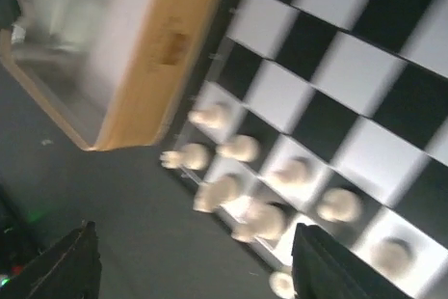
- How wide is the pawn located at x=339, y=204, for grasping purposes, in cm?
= 2.1
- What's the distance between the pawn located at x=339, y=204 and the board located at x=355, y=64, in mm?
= 72
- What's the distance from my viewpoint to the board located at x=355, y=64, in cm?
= 19.1
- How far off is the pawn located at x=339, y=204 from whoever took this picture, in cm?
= 19.2
